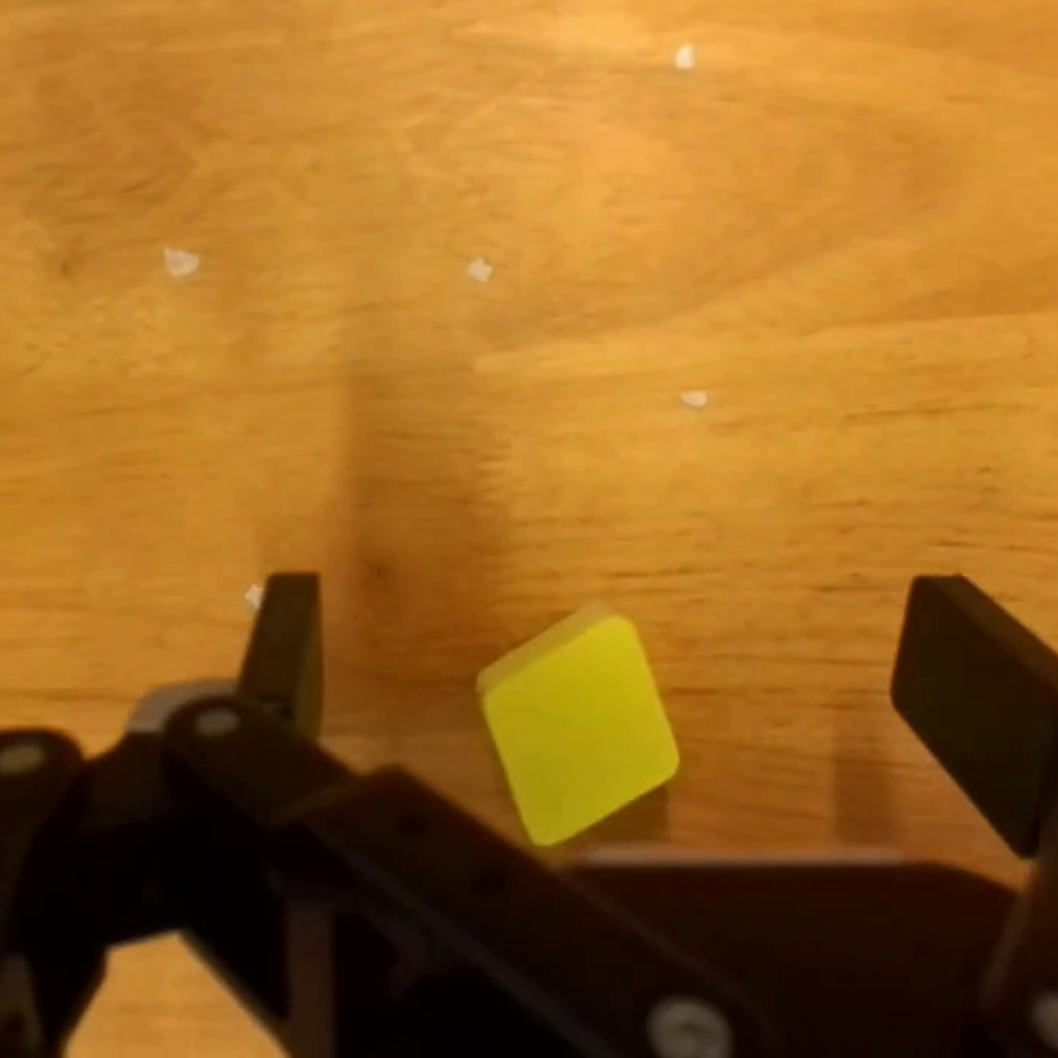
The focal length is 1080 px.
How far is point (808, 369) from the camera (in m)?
0.213
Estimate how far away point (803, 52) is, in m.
0.214
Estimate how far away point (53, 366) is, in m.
0.229
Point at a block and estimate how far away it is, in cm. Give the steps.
Position in the image: (582, 731)
Edges: (498, 753), (657, 693)
Size in the image = √((657 - 498)² + (753 - 693)²) = 170 px
Real size ≈ 3.0 cm
Distance = focal length × real size / size in the image = 1080 × 3.0 / 170 = 19.1 cm
